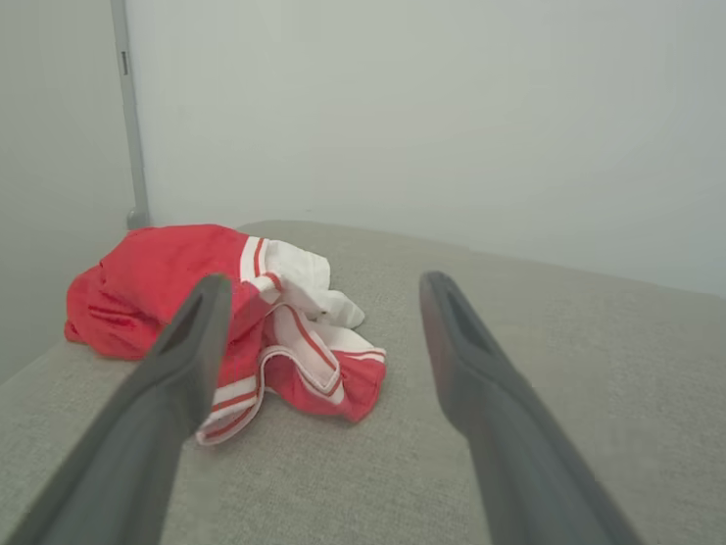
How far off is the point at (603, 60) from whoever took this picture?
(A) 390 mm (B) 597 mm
B
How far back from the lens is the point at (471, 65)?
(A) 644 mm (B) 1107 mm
A
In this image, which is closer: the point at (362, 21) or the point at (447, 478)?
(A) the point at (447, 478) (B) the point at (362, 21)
A
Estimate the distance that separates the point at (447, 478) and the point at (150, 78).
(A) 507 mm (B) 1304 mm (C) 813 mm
C
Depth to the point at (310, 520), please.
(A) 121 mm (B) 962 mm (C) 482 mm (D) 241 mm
D
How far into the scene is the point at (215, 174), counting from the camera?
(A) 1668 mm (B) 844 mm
B
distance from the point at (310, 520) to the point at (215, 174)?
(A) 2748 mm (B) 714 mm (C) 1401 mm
B
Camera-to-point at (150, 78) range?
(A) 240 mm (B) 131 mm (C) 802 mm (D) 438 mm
C
